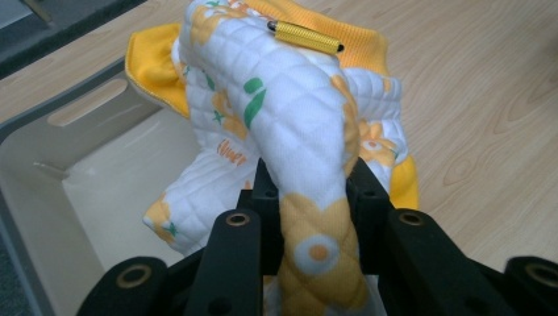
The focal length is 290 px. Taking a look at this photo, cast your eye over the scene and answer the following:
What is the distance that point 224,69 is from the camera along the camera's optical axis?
0.295 feet

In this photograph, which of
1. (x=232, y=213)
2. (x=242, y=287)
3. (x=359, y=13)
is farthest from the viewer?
(x=359, y=13)

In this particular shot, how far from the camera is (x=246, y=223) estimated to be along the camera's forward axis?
0.07m

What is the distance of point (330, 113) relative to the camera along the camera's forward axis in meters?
0.08

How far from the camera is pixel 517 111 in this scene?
1.157ft

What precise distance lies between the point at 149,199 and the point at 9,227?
116 mm

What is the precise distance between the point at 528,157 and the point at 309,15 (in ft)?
1.15

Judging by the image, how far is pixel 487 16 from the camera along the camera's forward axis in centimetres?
40.6

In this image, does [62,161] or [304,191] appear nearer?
[304,191]

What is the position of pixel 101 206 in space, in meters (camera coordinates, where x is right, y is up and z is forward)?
(-0.196, -0.053, 0.314)

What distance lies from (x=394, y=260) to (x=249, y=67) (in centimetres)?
6.5

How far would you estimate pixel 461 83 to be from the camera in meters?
0.37

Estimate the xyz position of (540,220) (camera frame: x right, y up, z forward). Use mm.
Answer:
(282, -67, 306)

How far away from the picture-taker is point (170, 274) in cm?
6.4

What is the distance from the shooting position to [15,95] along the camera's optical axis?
0.37 m

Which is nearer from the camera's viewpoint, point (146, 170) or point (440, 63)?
point (146, 170)

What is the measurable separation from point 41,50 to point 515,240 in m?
1.62
